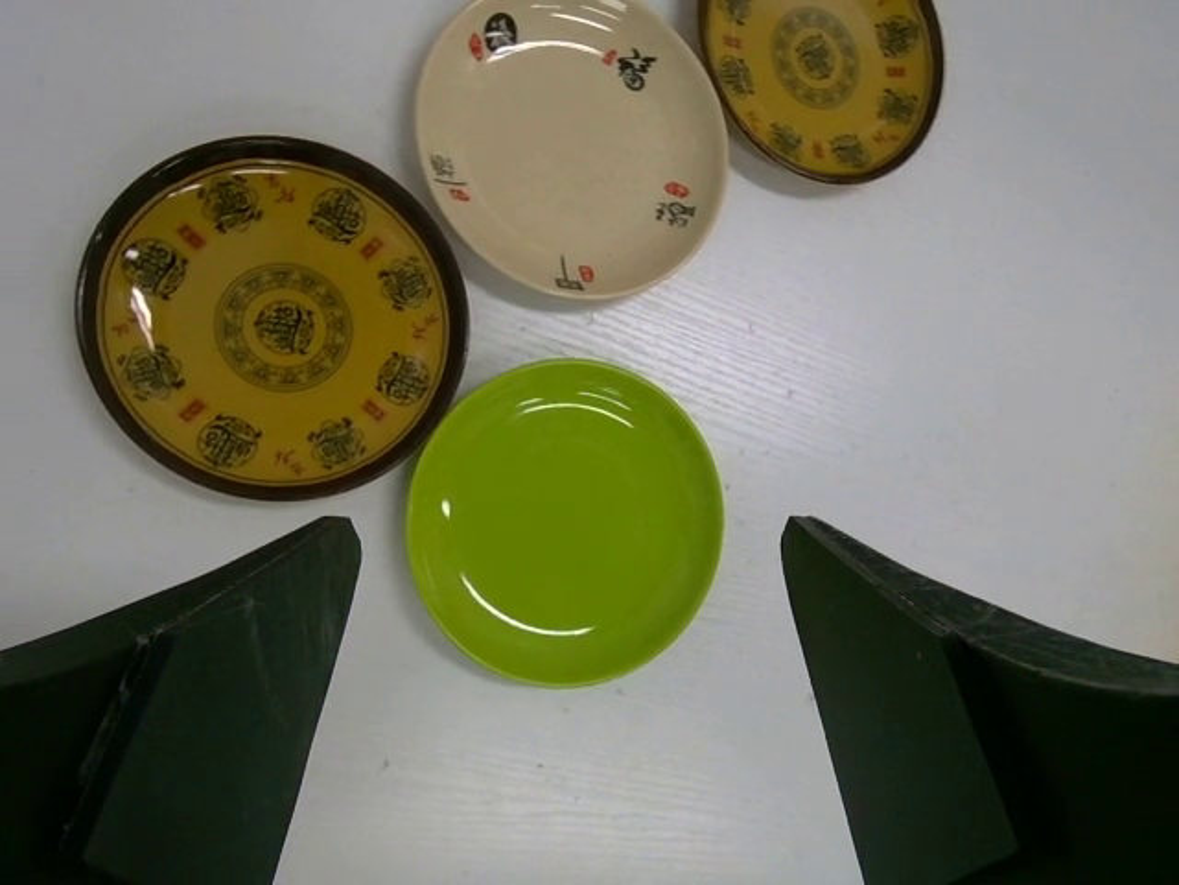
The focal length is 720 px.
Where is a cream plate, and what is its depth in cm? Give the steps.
Pixel: (575, 139)
Edges: (419, 149), (726, 149)
Span in the image = 726 - 419 = 307 px
Actual span ≈ 14.7 cm
Distance = focal length · actual span / span in the image = 720 · 14.7 / 307 = 34.5 cm
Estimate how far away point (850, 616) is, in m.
0.111
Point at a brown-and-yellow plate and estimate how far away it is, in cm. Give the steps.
Pixel: (271, 295)
Edges: (272, 137), (272, 498)
Span in the image = 498 - 137 = 361 px
Actual span ≈ 14.8 cm
Distance = focal length · actual span / span in the image = 720 · 14.8 / 361 = 29.5 cm
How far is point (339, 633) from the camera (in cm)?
14.3
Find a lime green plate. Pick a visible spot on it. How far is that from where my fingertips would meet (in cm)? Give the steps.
Where the fingertips would meet: at (565, 531), depth ≈ 14.9 cm
Lime green plate: at (566, 517), depth ≈ 34.1 cm
Forward = object depth - fingertip depth = 34.1 - 14.9 = 19.2 cm
Right of the fingertips ≈ -0.7 cm
Down from the fingertips ≈ 1.4 cm
Straight-line distance = √(forward² + right² + down²) = √(19.2² + (-0.7)² + 1.4²) = 19.3 cm
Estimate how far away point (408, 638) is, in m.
0.322
